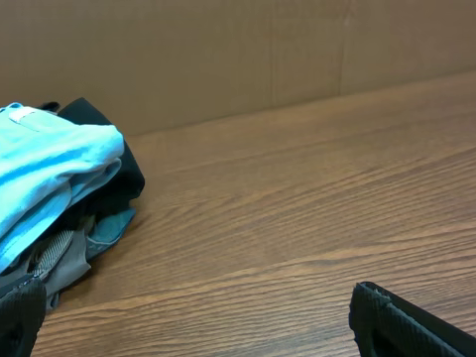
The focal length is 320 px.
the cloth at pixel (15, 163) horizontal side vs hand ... Left.
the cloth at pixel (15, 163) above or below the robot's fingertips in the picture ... Above.
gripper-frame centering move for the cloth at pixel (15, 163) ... Left: 0.150 m; down: 0.031 m.
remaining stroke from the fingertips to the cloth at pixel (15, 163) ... 0.169 m.
